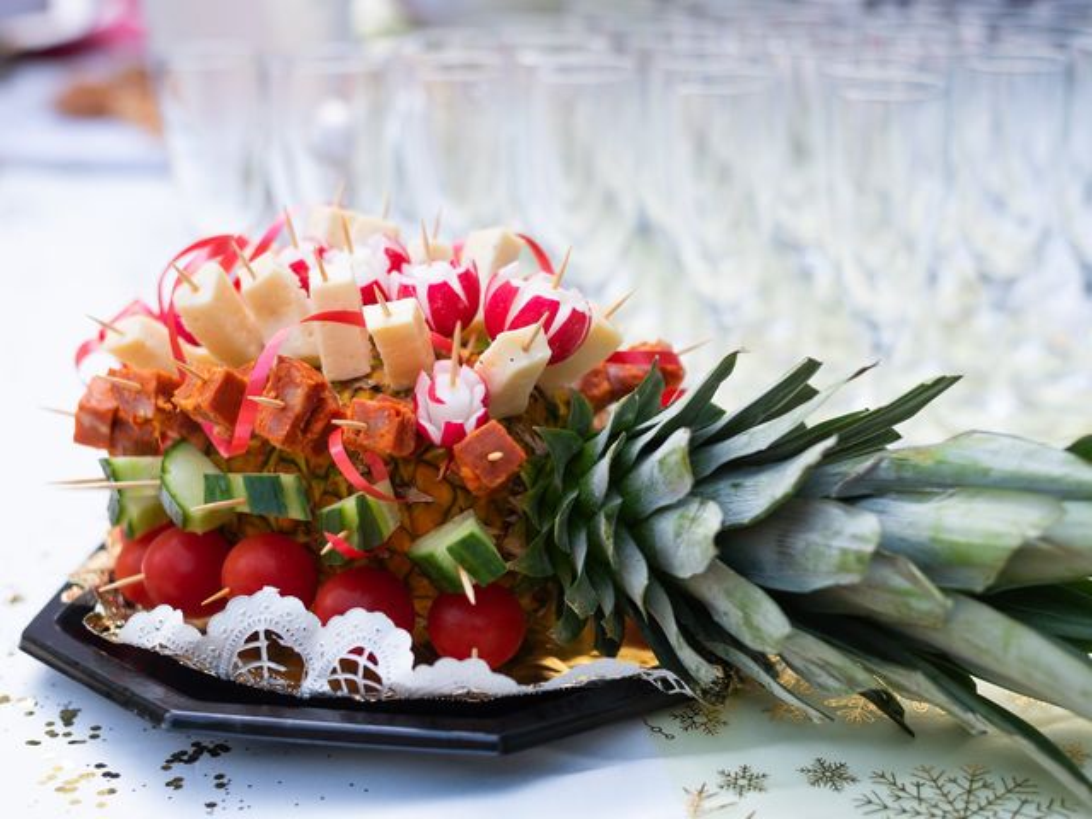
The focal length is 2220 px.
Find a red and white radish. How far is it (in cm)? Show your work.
Position in the image: (534, 307)
Opposite edges: (487, 289), (587, 330)
Size in pixels = sqrt((587 - 487)^2 + (330 - 289)^2) = 108 px
Real size ≈ 3.4 cm
Distance = focal length * real size / size in pixels = 2220 * 3.4 / 108 = 69.9 cm
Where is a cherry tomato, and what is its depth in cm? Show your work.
Position in the image: (365, 596)
Opposite edges: (319, 591), (412, 601)
Size in pixels = sqrt((412 - 319)^2 + (601 - 591)^2) = 94 px
Real size ≈ 2.9 cm
Distance = focal length * real size / size in pixels = 2220 * 2.9 / 94 = 68.5 cm
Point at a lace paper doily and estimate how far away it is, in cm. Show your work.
Position in the image: (343, 656)
Opposite edges: (108, 635), (691, 691)
Size in pixels = sqrt((691 - 108)^2 + (691 - 635)^2) = 586 px
Real size ≈ 17.8 cm
Distance = focal length * real size / size in pixels = 2220 * 17.8 / 586 = 67.4 cm
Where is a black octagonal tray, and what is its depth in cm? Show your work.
Position in the image: (321, 717)
Opposite edges: (19, 645), (674, 702)
Size in pixels = sqrt((674 - 19)^2 + (702 - 645)^2) = 657 px
Real size ≈ 19.5 cm
Distance = focal length * real size / size in pixels = 2220 * 19.5 / 657 = 65.9 cm
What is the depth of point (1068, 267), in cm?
93.0
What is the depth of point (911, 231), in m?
0.88
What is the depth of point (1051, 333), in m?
0.98
